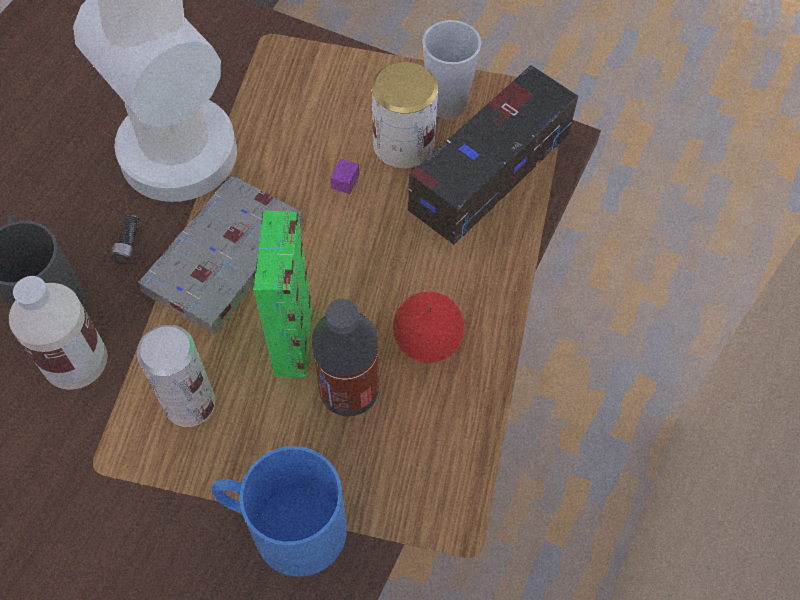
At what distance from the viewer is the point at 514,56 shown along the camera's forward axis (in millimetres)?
2166

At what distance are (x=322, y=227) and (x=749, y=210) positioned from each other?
1.152 metres

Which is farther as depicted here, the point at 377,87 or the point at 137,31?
the point at 377,87

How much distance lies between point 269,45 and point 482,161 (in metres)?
0.359

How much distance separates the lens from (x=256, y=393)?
1037 millimetres

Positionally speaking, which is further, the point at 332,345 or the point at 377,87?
the point at 377,87

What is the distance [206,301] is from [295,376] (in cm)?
12.7

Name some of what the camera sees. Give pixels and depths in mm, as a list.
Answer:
- bolt (125, 241): 1107 mm
- bottle (57, 333): 947 mm

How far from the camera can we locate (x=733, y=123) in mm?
2080

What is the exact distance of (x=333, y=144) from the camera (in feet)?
3.924

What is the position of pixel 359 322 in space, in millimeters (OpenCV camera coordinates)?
(-37, 21, 913)

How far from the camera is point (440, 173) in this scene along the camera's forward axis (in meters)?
1.087

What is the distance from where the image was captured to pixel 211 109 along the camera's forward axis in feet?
3.859

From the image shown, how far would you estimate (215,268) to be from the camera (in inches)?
42.64

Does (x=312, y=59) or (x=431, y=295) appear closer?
(x=431, y=295)

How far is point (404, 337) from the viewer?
1.012 m

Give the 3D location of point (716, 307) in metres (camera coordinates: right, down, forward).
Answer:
(0.598, 0.014, 1.866)

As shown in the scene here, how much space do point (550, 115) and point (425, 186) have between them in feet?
0.573
